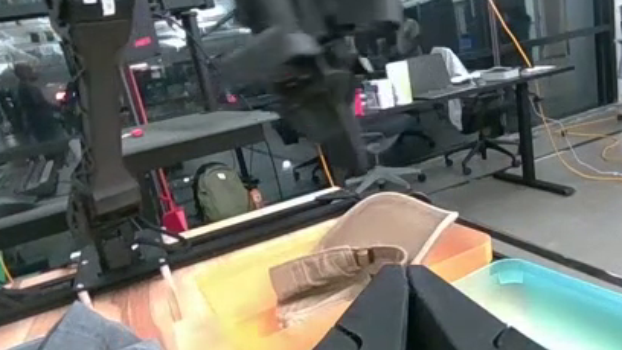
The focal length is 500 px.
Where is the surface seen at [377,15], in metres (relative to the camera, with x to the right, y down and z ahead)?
(0.048, -0.113, 0.353)

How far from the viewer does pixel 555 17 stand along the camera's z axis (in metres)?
5.100

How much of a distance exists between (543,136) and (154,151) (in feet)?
14.576

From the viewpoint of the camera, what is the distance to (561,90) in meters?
5.257

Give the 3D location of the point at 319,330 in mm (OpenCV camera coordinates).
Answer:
(7, 124, 390)

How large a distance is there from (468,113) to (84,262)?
11.011ft

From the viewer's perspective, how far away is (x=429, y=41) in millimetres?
4647

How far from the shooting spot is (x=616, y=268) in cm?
228.3

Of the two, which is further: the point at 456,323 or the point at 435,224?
the point at 435,224

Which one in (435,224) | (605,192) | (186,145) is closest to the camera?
(435,224)

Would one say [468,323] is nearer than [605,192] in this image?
Yes

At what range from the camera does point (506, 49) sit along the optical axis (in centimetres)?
493.9

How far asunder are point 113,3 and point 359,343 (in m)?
0.580

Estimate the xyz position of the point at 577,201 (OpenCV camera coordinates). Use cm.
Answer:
(178.9, 17.6, 315.4)

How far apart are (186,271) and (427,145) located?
10.749ft

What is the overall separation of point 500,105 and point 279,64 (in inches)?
146.52

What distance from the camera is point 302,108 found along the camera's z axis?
1.201ft

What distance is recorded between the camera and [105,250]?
0.740 metres

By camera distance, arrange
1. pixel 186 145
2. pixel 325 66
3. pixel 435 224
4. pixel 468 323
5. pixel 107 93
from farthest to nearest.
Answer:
pixel 186 145
pixel 107 93
pixel 435 224
pixel 325 66
pixel 468 323

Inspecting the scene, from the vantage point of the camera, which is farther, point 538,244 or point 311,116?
point 538,244

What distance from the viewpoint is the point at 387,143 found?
3558 mm

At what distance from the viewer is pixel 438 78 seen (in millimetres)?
3228

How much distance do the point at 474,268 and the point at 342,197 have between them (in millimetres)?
474
